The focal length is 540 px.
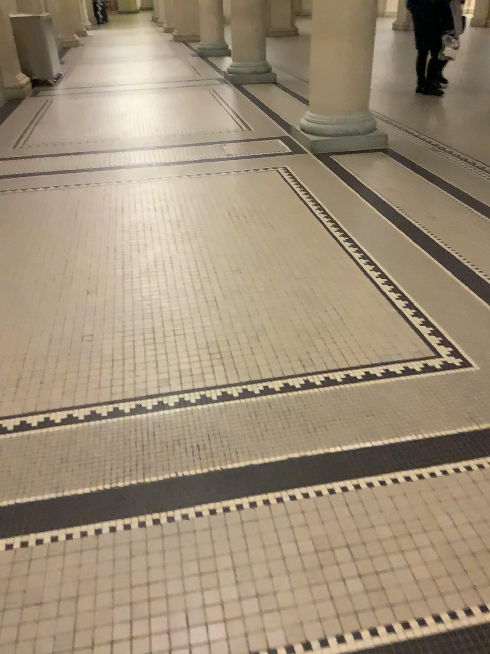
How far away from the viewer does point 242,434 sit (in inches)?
72.4

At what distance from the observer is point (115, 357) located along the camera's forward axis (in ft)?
7.35

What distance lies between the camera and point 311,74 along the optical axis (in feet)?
15.4

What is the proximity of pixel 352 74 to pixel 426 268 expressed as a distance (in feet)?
8.44

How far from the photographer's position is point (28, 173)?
15.1ft

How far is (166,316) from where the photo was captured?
2.51 metres

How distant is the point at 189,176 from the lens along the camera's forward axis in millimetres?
4359

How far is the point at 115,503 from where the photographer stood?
5.22 ft

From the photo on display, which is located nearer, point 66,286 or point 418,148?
point 66,286

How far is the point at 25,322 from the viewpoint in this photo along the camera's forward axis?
8.22 feet

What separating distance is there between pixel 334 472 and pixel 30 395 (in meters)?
1.16

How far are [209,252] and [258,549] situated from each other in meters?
1.94

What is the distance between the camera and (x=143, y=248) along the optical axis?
10.5ft

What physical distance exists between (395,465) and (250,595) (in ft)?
2.02

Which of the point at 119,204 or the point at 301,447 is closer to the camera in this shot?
the point at 301,447

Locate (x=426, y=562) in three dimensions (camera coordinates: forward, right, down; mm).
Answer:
(1403, 473, 628)

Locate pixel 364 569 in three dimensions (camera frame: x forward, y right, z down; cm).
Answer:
(139, 31, 64)

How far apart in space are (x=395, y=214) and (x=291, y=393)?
197 cm

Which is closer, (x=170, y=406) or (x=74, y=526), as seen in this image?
(x=74, y=526)

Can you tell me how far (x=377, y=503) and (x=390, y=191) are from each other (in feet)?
9.38

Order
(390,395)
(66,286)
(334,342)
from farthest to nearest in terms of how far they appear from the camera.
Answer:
(66,286), (334,342), (390,395)

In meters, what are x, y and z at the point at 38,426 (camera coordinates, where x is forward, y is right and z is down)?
(1.89, -0.72, 0.37)

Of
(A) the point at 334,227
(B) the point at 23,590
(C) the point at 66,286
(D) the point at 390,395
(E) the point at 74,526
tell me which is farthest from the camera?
(A) the point at 334,227
